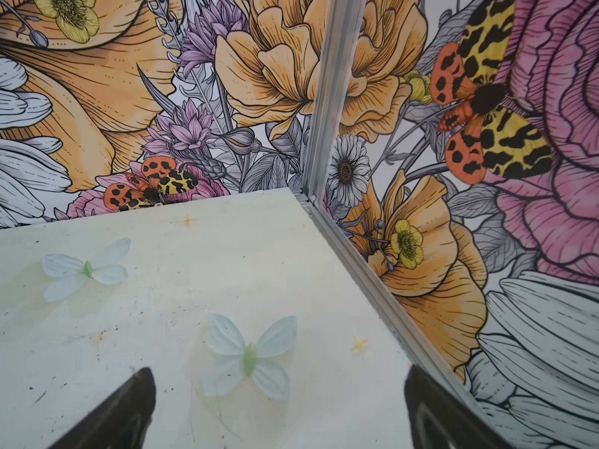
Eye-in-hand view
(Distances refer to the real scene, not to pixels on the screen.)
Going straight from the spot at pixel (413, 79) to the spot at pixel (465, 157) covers 11.2 cm.
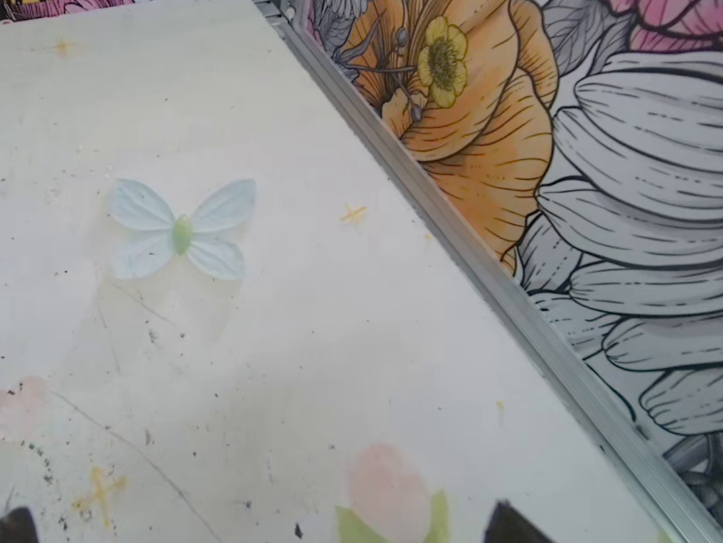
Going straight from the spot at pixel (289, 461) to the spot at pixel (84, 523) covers 10.1 cm.
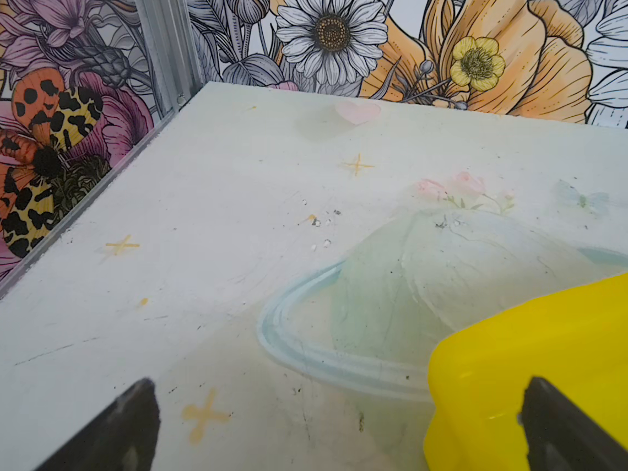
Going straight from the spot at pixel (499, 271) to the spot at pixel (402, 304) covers 7.6 cm.
